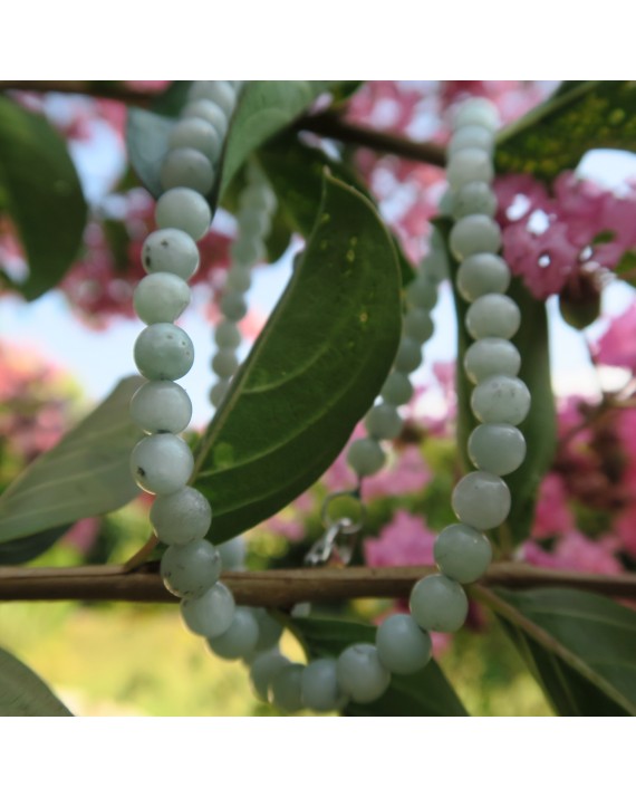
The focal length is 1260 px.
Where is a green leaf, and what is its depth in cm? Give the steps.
Pixel: (305, 371)
Opposite edges: (218, 541), (375, 213)
Size in the image = √((375 − 218)² + (541 − 213)²) = 364 px
Real size ≈ 5.0 cm
Depth = focal length × real size / size in the image = 1260 × 5.0 / 364 = 17.3 cm
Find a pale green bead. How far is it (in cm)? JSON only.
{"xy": [190, 568], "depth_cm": 16.3}
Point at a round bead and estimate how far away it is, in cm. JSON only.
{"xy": [162, 463], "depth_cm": 16.2}
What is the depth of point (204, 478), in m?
0.17
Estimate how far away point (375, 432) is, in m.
0.21
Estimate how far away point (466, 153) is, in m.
0.21
